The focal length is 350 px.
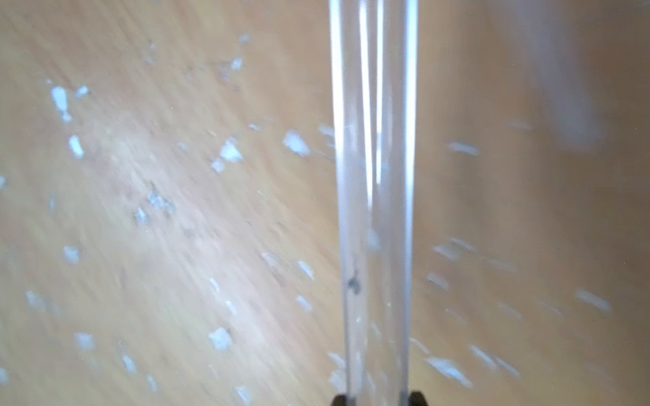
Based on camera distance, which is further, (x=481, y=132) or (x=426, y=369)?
(x=426, y=369)

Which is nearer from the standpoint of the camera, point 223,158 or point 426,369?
point 223,158

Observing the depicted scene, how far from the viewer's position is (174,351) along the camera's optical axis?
0.16 meters

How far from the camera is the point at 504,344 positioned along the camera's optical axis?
0.546 feet

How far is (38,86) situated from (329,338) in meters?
0.14

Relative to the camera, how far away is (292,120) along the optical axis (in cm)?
14.4

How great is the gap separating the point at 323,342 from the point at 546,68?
0.15 meters

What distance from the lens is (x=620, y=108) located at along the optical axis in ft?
0.47

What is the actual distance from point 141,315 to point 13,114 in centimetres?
8.3

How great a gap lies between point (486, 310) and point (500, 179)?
0.06 m

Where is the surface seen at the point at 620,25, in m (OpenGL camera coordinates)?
(0.126, 0.071, -0.137)

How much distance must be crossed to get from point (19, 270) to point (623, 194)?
10.32 inches

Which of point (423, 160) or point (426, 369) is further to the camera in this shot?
point (426, 369)

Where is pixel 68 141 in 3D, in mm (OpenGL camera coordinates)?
(-93, 21, -145)

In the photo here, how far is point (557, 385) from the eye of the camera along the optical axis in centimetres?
17.2

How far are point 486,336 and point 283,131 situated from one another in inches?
5.19

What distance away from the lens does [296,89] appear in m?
0.14

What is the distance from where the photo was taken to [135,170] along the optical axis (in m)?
0.15

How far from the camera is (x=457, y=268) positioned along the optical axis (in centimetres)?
15.8

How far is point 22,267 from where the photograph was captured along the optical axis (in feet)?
0.51

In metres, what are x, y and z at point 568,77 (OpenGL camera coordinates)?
(0.105, 0.050, -0.141)
